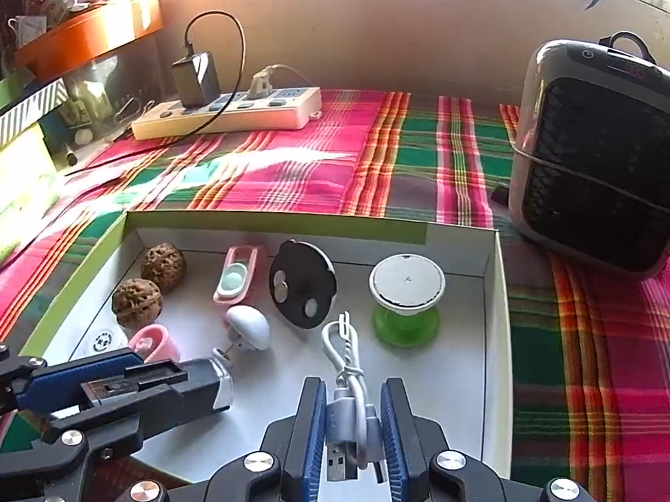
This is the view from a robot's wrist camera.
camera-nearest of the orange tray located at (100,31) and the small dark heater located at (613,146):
The small dark heater.
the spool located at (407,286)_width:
2.6 centimetres.
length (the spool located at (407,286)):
4.4 centimetres.
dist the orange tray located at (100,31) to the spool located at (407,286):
56.4 centimetres.
